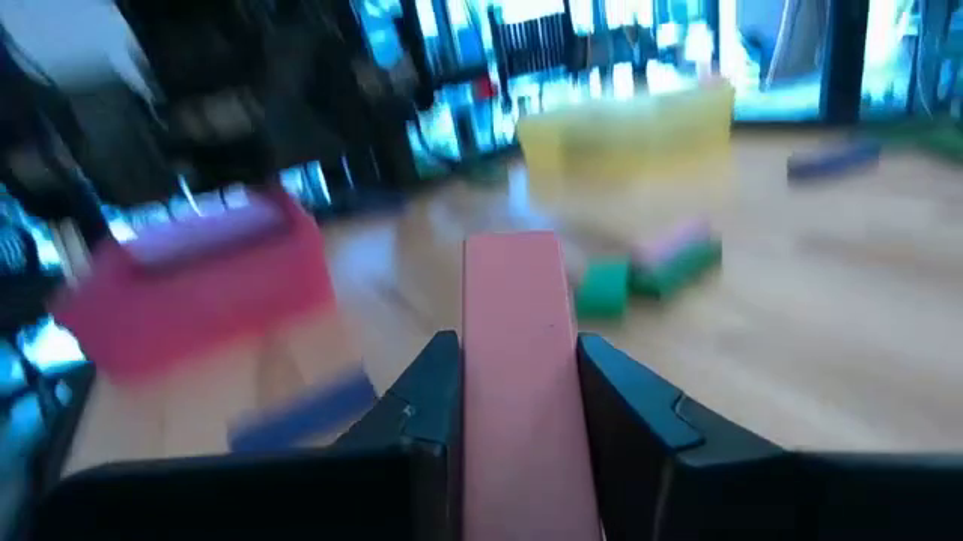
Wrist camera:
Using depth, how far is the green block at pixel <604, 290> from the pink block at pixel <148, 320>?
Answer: 320 mm
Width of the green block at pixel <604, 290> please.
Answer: 30 mm
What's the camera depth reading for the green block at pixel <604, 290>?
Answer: 305 mm
